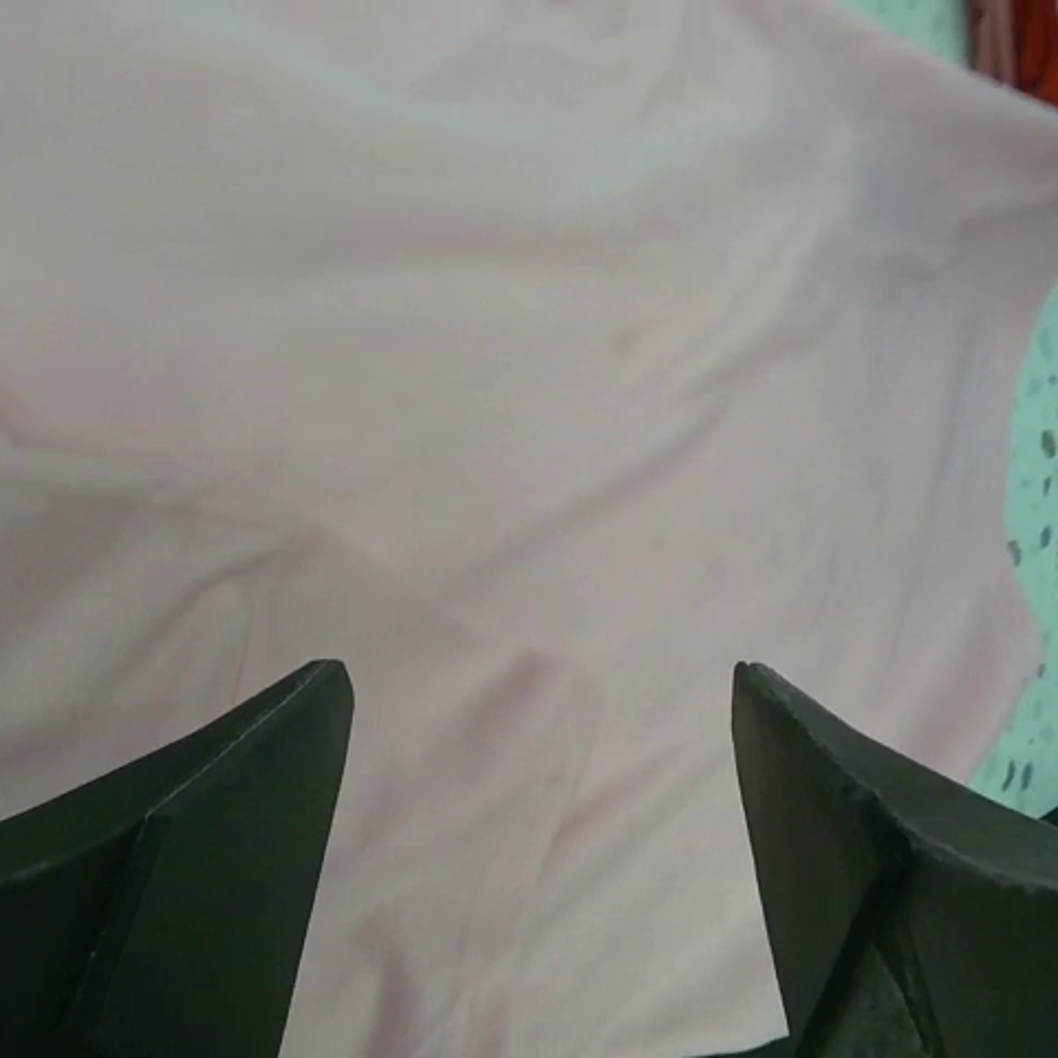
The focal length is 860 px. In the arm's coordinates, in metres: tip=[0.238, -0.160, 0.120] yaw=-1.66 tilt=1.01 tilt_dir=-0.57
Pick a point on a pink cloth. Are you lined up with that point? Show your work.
Pink cloth: pixel (538, 362)
Where the gripper would land, going straight down: (302, 624)
Offset right in the image: about 0.082 m
Offset up in the image: about 0.085 m
Image right, in the arm's axes = (cos(yaw), sin(yaw)) = (cos(-1.66), sin(-1.66)) = (-0.089, -0.996)
Image up, in the arm's axes = (-sin(yaw), cos(yaw)) = (0.996, -0.089)
Move = offset right * image right + offset up * image up = 0.082 * (-0.089, -0.996) + 0.085 * (0.996, -0.089) = (0.077, -0.089) m
Target = tip + move = (0.238, -0.160) + (0.077, -0.089) = (0.315, -0.249) m
Length of the move = sqrt(0.077^2 + (-0.089)^2) = 0.118 m
Lined up (within 0.02 m)? 0.118 >= 0.02, so no
